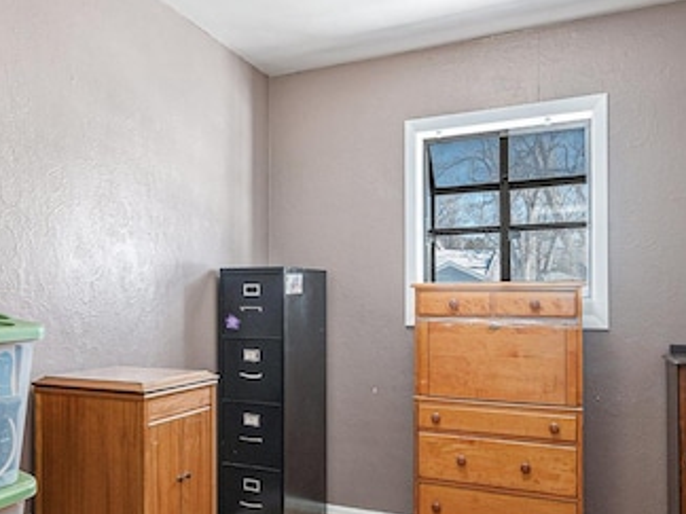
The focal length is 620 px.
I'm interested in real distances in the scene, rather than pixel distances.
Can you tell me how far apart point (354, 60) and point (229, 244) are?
4.29 feet

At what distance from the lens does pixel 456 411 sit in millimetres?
2991

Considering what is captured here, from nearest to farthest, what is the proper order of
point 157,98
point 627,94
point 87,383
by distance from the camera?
point 87,383
point 157,98
point 627,94

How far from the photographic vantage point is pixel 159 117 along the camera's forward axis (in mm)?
2817

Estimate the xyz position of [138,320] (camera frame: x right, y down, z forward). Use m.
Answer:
(-0.90, 0.28, 2.59)

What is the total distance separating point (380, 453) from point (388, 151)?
1.72m

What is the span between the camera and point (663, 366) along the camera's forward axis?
10.4ft

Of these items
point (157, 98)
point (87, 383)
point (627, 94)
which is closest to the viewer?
point (87, 383)

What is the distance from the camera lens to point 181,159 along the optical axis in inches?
117

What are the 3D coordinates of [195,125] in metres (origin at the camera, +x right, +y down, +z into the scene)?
(-0.76, -0.66, 3.13)

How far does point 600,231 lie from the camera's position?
3.31 metres

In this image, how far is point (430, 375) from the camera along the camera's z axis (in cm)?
304

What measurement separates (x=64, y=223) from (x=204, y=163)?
110cm

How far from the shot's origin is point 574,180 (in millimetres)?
3483

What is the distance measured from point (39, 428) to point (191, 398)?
1.73ft

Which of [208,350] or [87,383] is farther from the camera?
[208,350]

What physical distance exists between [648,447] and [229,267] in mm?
2220

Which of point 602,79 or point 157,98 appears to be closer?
point 157,98

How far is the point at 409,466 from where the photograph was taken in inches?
136

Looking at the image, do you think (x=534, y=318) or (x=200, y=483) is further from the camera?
(x=534, y=318)

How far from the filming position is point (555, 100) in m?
3.43

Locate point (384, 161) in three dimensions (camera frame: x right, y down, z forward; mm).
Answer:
(200, -524, 3685)

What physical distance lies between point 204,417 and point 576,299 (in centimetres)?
171
